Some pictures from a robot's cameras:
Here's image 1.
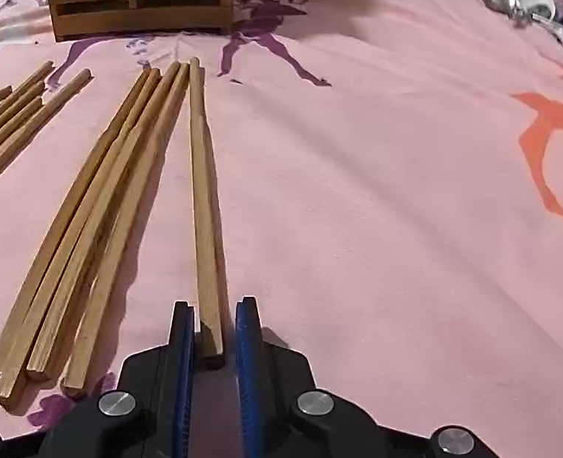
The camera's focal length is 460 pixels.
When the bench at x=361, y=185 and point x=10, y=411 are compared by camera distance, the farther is the bench at x=361, y=185.
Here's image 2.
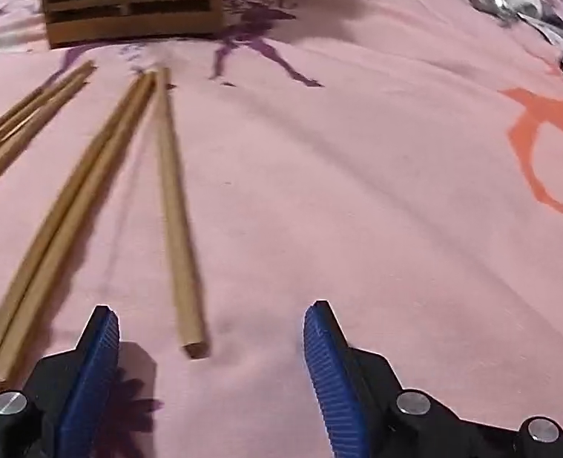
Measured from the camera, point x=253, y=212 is 0.167 m away.
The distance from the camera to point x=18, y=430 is 0.061 m.
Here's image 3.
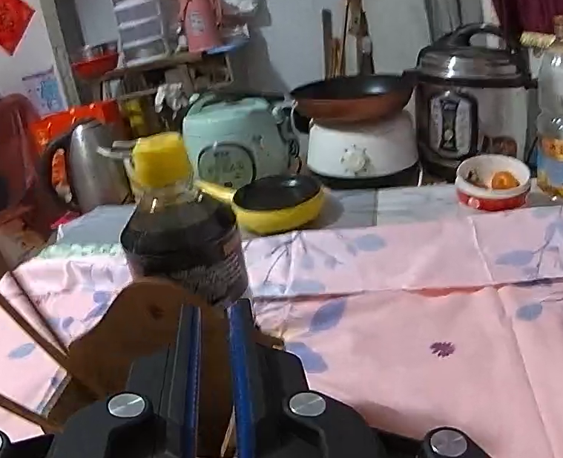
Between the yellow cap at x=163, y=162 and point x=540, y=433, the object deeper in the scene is point x=540, y=433.
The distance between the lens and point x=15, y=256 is 1.921 m.
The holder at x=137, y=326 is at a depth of 0.261 m.
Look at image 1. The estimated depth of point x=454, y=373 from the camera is 0.118 m.
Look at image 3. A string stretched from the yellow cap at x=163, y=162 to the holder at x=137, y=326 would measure 0.100 m.
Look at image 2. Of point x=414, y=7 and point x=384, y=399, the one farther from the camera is point x=414, y=7.
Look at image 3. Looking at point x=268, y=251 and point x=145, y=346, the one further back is point x=268, y=251.
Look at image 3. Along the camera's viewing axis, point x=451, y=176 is 0.832 m out.
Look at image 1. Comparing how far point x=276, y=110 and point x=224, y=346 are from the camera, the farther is point x=276, y=110.
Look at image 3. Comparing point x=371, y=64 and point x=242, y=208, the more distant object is point x=371, y=64.
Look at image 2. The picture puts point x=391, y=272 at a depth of 0.146 m.
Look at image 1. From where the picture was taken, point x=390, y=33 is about 0.315 m away.
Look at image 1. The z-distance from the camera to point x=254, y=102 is 0.228 m.
